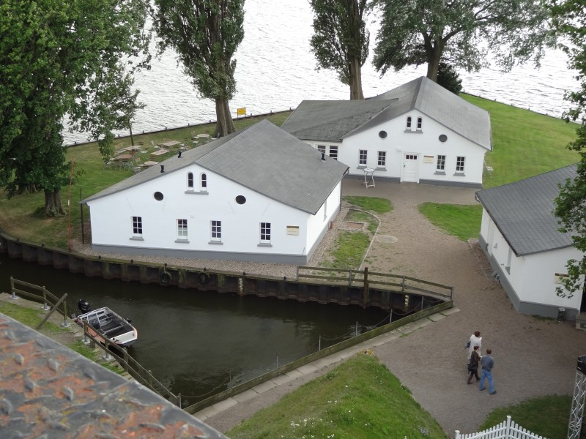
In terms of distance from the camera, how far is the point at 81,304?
33.5 meters

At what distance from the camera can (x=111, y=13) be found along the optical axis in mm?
41969

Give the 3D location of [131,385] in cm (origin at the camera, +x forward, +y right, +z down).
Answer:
(445, -103, 106)

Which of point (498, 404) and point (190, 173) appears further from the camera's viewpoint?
point (190, 173)

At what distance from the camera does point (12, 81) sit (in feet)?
120

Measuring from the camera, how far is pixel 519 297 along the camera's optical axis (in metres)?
31.6

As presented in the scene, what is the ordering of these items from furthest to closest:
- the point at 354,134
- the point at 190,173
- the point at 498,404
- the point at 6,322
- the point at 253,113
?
the point at 253,113 > the point at 354,134 > the point at 190,173 > the point at 498,404 > the point at 6,322

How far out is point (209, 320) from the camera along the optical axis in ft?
114

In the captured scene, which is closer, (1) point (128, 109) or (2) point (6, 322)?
(2) point (6, 322)

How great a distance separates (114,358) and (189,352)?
4.69 m

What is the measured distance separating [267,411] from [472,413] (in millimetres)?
7078

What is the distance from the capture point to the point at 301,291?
117 feet

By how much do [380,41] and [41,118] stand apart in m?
40.3

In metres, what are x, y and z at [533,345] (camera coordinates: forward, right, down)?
(28.81, 9.95, 5.23)

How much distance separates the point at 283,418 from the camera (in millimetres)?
21391

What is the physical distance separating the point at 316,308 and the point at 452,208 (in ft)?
50.4

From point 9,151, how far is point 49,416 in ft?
126

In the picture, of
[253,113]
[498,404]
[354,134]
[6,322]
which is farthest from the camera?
[253,113]

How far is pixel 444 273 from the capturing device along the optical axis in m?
36.5

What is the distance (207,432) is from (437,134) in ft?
157

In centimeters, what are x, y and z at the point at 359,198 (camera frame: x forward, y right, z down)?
(4822, 459, -145)

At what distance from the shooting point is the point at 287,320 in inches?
1364

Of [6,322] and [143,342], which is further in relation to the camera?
[143,342]
